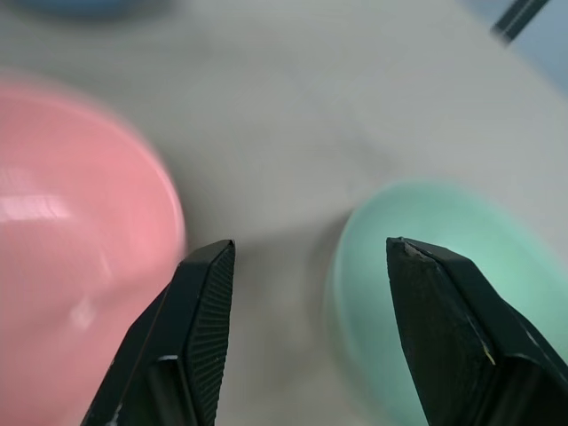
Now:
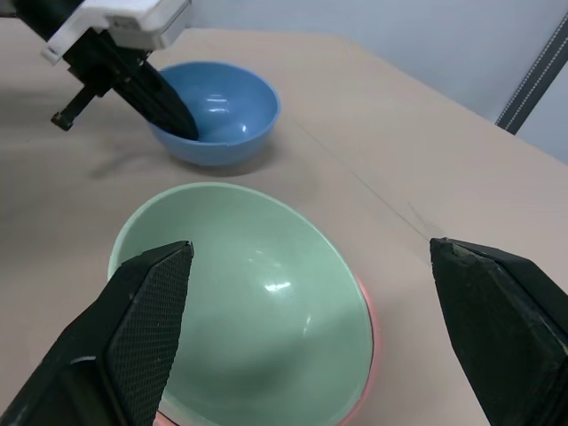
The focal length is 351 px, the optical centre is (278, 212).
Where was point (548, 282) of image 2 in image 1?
on the gripper
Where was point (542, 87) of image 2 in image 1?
out of view
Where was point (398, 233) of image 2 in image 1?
[328, 154]
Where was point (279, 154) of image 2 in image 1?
[185, 26]
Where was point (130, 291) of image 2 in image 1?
on the gripper
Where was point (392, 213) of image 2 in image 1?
[327, 126]
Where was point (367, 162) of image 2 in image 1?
[312, 55]
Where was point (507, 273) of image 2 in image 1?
on the gripper
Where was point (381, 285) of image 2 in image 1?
[283, 223]
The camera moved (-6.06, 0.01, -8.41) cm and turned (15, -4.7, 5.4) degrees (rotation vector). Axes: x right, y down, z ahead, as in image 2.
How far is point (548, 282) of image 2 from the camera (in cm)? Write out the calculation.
Same point in image 1: it moves with the camera, so can't triangulate
Depth by eye: about 6.7 cm
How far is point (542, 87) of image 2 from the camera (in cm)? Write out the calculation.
Same point in image 1: out of view, so can't triangulate
Depth by eye: about 76.4 cm
